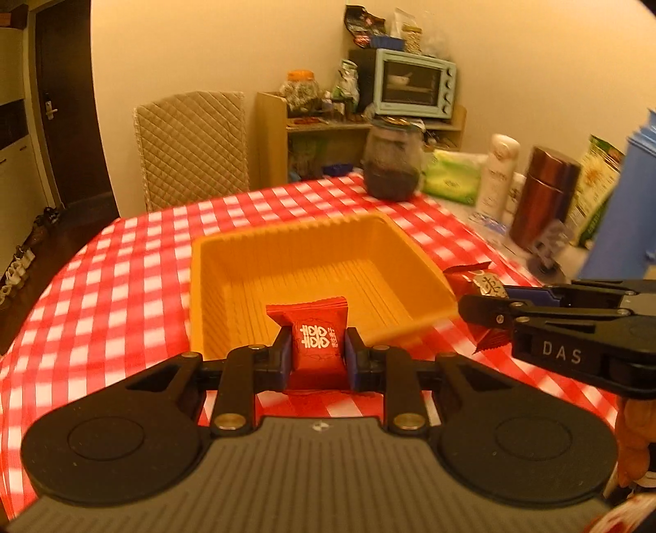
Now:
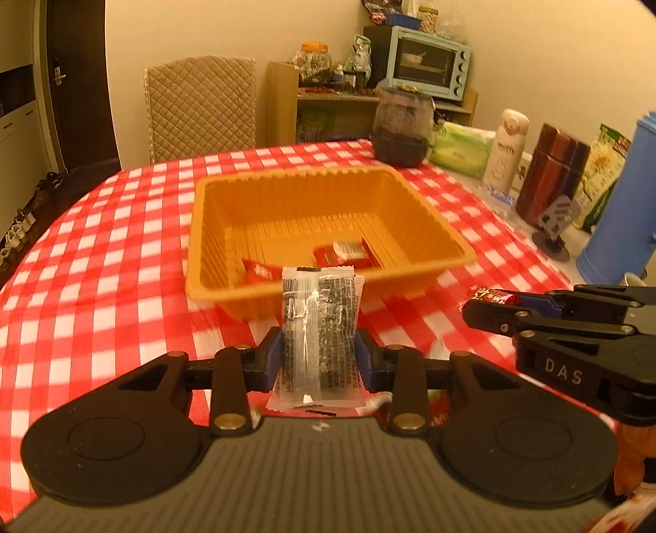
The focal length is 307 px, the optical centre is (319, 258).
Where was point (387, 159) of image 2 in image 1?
[379, 194]
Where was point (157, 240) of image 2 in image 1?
[158, 300]
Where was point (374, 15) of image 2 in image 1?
[358, 38]
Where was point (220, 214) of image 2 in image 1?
[217, 272]
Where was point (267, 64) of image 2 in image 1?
[255, 95]
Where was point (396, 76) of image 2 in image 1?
[383, 100]
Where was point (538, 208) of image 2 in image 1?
[532, 232]
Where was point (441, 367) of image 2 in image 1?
on the gripper
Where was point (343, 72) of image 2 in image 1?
[331, 100]
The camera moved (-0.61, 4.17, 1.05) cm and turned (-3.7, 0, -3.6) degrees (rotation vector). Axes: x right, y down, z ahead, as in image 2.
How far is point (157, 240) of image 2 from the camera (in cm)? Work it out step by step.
Match in image 1: (158, 300)
Lens distortion: too large to triangulate
Estimated depth ≈ 36.1 cm
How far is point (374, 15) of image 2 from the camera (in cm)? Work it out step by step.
Match in image 1: (358, 38)
Lens distortion: too large to triangulate
Estimated depth ≈ 102.2 cm
